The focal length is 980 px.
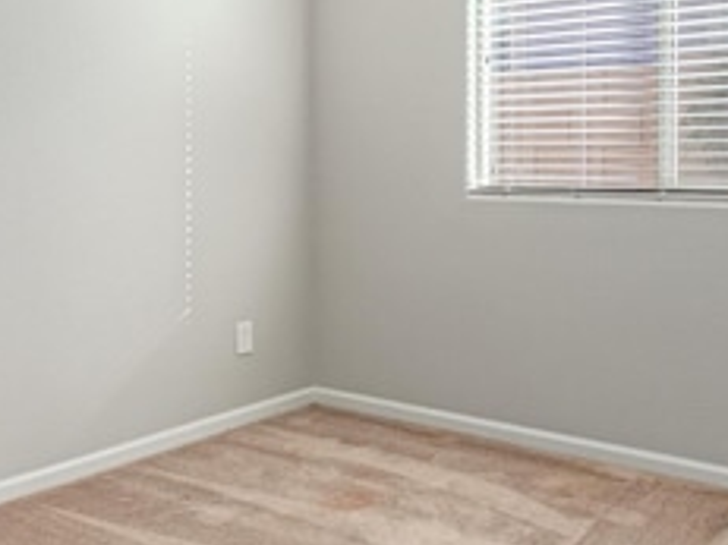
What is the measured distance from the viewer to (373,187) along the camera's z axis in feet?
12.5

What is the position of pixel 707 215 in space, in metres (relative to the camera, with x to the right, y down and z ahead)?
(1.05, -0.18, 2.97)

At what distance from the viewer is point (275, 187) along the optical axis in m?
3.85

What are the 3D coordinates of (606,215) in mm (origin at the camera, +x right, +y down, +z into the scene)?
(798, -194, 3199)

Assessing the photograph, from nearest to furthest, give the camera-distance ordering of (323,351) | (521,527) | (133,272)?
(521,527), (133,272), (323,351)

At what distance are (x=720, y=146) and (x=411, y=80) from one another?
46.9 inches

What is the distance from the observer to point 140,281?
3.37 m

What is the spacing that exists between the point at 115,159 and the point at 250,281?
78cm

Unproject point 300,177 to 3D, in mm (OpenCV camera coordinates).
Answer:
(-253, -394, 3960)

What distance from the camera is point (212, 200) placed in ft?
11.8

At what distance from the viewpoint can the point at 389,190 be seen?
376cm

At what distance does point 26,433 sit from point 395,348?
1387 millimetres

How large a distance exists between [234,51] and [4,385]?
1.44 metres

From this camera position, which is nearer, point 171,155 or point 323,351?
point 171,155

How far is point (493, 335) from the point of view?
353 cm

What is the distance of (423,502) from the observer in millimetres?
2973

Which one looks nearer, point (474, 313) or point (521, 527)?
point (521, 527)

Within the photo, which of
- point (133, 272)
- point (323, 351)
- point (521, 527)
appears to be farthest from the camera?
point (323, 351)

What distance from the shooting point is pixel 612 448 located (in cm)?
327

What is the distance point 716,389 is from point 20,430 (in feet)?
6.93

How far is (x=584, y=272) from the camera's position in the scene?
3.27 m

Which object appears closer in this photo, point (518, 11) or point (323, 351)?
point (518, 11)

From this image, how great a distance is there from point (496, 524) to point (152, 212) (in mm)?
1533
